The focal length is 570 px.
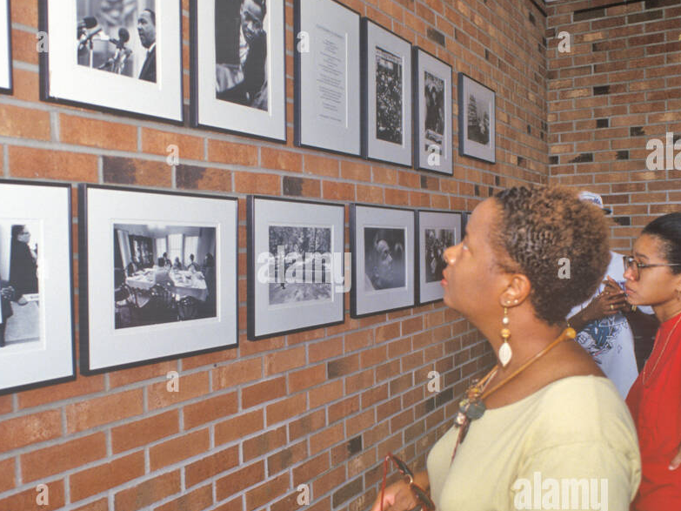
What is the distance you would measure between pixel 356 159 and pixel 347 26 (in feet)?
1.45

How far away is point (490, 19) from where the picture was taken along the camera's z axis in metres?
3.42

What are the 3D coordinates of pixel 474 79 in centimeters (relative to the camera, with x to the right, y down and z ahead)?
(69, -91, 315)

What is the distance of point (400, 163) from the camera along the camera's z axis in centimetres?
238

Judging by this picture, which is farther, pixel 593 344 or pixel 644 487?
pixel 593 344

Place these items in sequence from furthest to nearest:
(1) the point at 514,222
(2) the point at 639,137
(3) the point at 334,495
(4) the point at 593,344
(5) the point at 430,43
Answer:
(2) the point at 639,137, (4) the point at 593,344, (5) the point at 430,43, (3) the point at 334,495, (1) the point at 514,222

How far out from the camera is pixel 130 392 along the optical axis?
47.8 inches

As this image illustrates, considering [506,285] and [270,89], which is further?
[270,89]

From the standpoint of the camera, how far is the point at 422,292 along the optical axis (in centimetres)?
253

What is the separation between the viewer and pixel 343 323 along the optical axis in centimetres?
199

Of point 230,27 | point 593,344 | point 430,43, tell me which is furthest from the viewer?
point 593,344

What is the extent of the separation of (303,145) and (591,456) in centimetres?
119

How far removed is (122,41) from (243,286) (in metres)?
0.66

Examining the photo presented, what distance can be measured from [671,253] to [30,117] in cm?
220

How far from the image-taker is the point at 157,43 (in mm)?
1307

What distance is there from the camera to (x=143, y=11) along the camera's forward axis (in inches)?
50.2

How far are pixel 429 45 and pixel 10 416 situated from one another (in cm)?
231

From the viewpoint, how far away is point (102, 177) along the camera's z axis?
1.18 metres

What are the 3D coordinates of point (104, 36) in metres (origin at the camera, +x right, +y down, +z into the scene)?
(-0.48, -0.44, 1.18)

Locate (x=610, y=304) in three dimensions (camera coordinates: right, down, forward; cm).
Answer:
(136, 26, 297)

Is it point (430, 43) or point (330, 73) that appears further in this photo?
point (430, 43)

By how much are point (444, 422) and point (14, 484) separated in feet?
7.05

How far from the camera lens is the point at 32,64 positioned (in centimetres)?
106
